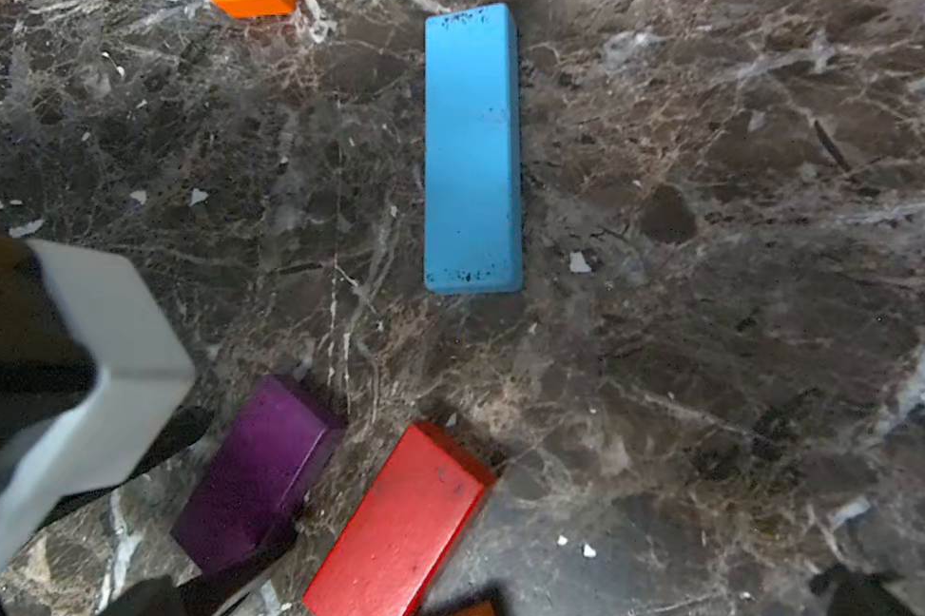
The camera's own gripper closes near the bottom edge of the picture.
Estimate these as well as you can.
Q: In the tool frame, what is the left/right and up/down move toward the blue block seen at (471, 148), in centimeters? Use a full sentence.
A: Relative to where the gripper currently aims, the blue block seen at (471, 148) lies 0.8 cm left and 2.3 cm up.
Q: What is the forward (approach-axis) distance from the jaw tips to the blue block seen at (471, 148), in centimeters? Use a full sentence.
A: Depth-wise, along the approach, the blue block seen at (471, 148) lies in front of the fingers by 13.1 cm.
